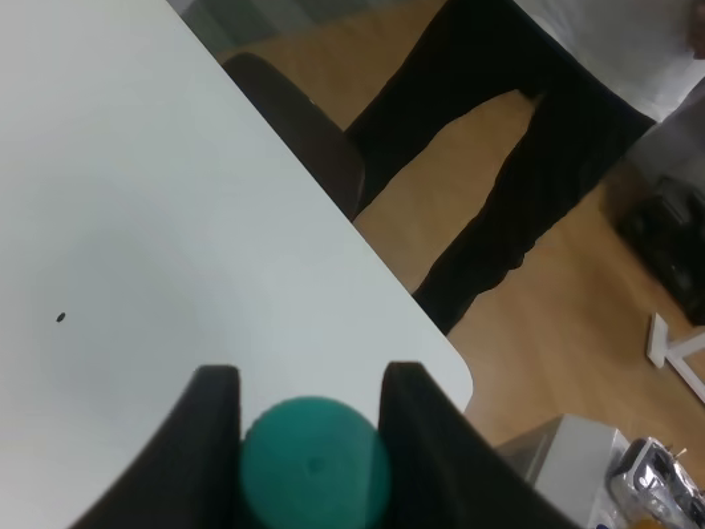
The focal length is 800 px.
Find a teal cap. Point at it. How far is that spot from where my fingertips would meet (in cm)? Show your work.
Where the fingertips would meet: at (309, 423), depth ≈ 12.4 cm
Teal cap: at (313, 461), depth ≈ 10.2 cm
Ahead = object depth − fingertip depth = 10.2 − 12.4 = -2.2 cm
Right of the fingertips ≈ 0.0 cm
Down from the fingertips ≈ 0.0 cm
Distance = √(ahead² + right² + down²) = √((-2.2)² + 0.0² + 0.0²) = 2.2 cm
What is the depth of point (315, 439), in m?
0.105
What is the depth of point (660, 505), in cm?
117.6
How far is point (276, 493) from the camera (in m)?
0.099
